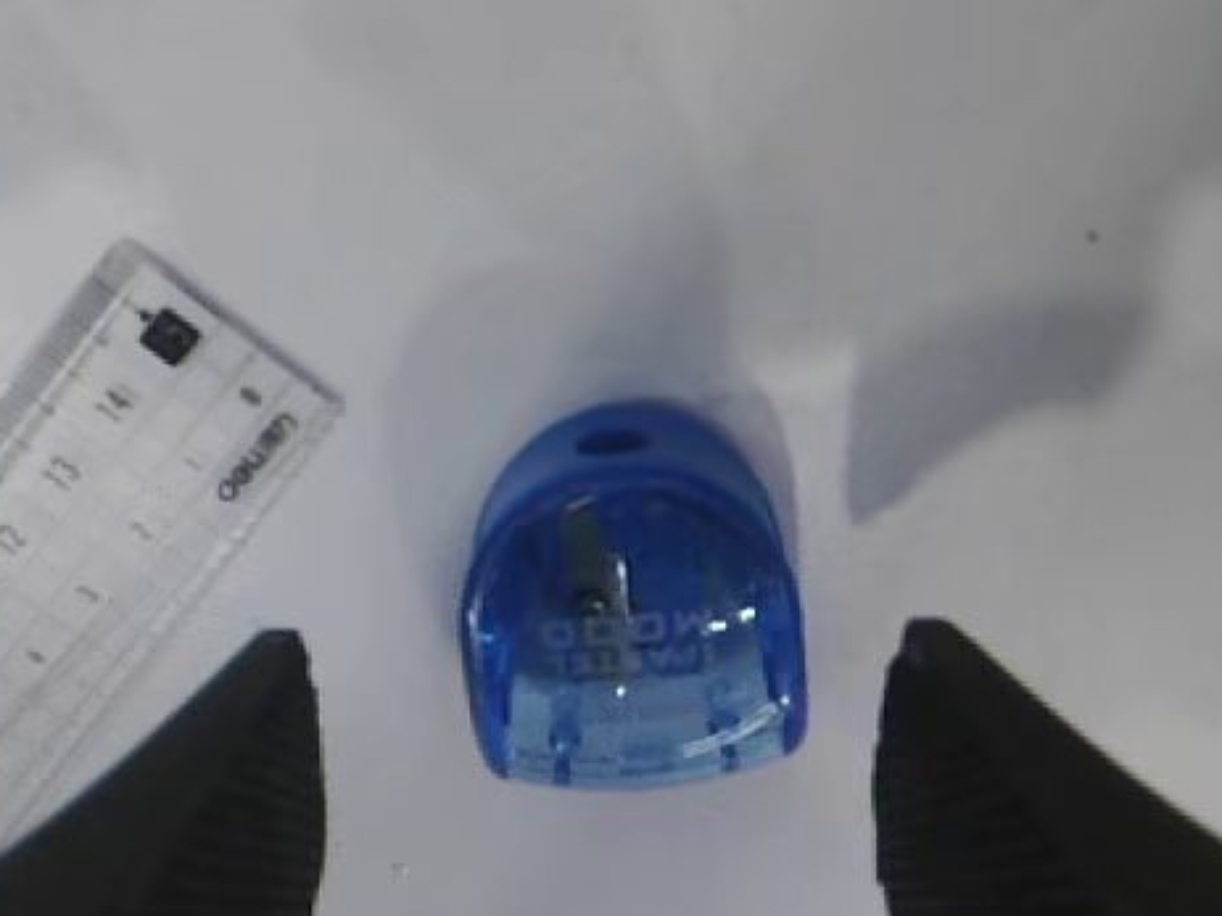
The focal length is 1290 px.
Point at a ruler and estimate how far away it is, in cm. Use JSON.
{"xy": [75, 526], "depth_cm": 15.0}
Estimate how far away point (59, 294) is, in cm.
14.1
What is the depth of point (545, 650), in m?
0.14
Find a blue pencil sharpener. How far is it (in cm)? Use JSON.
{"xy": [632, 626], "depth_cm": 13.4}
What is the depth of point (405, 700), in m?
0.16
